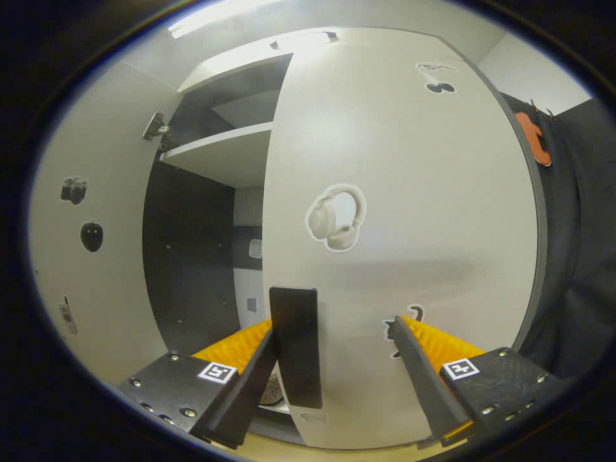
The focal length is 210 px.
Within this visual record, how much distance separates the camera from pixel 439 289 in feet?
0.401

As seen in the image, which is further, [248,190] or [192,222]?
[248,190]

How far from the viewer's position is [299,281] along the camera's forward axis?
14.3 cm

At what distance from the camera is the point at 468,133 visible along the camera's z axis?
119mm

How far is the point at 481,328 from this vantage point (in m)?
0.109

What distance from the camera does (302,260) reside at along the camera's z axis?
0.471 feet

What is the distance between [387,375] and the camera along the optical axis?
0.412 ft

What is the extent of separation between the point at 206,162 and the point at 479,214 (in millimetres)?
386

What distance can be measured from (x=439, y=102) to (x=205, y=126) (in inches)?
17.21

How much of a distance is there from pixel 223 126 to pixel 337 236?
1.548 ft

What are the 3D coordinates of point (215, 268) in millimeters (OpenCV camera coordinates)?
(-220, 97, 442)

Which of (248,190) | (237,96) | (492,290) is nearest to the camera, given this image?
(492,290)

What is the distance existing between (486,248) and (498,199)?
0.160 feet

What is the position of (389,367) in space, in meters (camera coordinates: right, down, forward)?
(0.063, 0.131, 0.126)

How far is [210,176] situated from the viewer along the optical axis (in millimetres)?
403

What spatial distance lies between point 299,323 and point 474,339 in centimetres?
15.3

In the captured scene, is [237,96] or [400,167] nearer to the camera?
[400,167]

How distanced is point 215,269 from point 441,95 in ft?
1.739

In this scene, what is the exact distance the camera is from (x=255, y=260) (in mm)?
498

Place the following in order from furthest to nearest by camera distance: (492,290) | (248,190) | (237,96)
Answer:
(248,190), (237,96), (492,290)

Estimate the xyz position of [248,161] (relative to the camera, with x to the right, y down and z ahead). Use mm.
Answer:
(-103, -132, 320)

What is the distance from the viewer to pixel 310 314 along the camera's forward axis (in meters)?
0.116

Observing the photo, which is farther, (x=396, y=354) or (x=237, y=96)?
(x=237, y=96)
